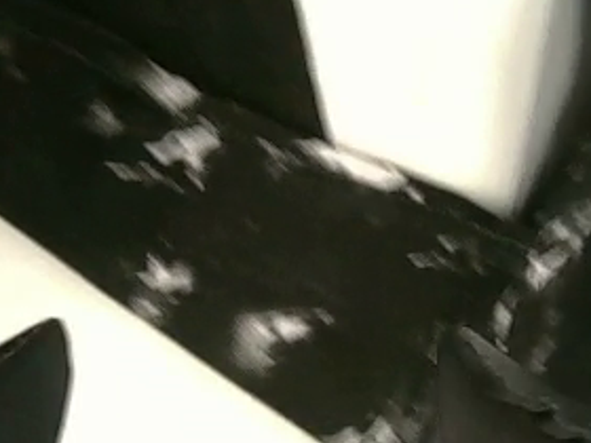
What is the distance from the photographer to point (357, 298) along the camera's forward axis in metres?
0.281

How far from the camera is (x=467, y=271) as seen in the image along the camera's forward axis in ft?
0.965

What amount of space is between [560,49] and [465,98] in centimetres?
3.5

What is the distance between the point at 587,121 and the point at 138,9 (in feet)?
0.473

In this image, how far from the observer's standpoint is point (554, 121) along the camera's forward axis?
28.2 centimetres

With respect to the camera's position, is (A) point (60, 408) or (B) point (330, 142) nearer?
(A) point (60, 408)

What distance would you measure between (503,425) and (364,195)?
6.32 inches

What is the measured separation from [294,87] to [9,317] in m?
0.109

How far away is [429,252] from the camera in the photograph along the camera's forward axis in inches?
11.21

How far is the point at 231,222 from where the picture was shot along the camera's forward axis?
24.9 cm

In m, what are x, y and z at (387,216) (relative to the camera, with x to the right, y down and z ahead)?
(0.030, -0.002, 0.272)

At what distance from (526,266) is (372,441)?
0.288 ft

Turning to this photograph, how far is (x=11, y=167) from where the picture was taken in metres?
0.214

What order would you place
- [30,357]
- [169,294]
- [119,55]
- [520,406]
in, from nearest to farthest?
1. [520,406]
2. [30,357]
3. [119,55]
4. [169,294]

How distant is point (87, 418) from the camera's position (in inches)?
11.05

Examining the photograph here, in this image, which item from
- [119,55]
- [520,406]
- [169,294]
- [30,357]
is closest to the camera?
[520,406]

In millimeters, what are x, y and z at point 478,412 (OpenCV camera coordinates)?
(27, 28, 122)

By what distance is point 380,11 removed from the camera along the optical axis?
23.4 cm

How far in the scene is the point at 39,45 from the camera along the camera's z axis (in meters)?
0.199

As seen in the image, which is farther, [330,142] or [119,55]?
[330,142]

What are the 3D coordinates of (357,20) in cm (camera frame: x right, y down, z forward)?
(1.7, -5.6, 23.4)

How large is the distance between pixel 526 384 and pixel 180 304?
16.0 cm

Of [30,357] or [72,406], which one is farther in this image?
[72,406]
